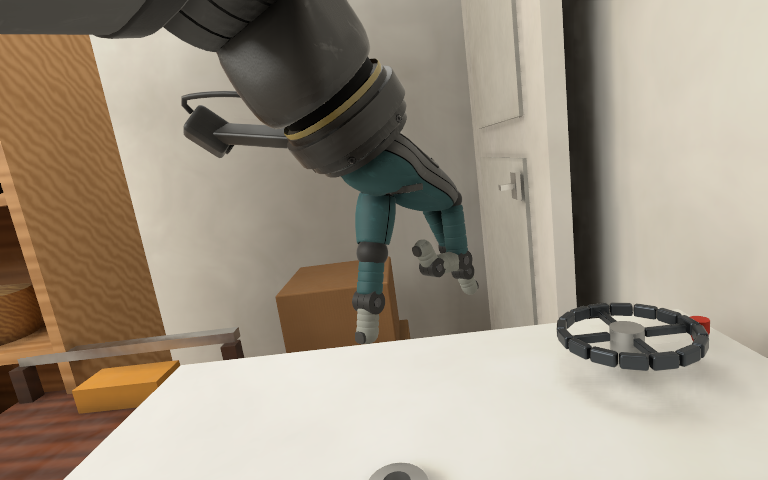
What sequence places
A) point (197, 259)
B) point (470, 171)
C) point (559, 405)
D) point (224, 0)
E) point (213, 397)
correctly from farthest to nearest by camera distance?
point (197, 259) > point (470, 171) > point (213, 397) > point (559, 405) > point (224, 0)

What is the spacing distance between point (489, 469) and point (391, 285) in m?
1.28

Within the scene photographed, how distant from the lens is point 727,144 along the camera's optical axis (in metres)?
0.69

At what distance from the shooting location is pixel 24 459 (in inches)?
32.08

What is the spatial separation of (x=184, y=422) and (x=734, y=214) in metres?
0.89

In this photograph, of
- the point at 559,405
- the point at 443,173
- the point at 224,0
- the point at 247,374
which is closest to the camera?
the point at 224,0

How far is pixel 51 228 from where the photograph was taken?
1.04m

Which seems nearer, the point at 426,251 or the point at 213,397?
the point at 426,251

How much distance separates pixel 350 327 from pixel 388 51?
1442 mm

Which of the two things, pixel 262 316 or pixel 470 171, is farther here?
pixel 262 316

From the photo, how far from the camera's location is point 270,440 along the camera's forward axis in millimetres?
467

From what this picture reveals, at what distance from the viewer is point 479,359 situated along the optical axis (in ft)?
1.90

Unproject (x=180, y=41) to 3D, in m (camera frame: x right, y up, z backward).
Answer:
(-1.061, 1.035, -2.178)

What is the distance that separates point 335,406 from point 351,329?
103.3 cm

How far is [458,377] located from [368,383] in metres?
0.12

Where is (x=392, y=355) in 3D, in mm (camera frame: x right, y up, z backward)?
(13, -173, -625)

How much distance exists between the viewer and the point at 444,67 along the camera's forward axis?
85.11 inches

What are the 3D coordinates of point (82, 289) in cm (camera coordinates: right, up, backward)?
(-80.7, -13.2, -111.7)

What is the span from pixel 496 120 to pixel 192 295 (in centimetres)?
196.8

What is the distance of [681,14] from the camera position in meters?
0.75

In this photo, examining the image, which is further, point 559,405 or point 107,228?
point 107,228

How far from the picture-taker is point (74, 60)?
1.19 m

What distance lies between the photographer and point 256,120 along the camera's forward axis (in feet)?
7.37
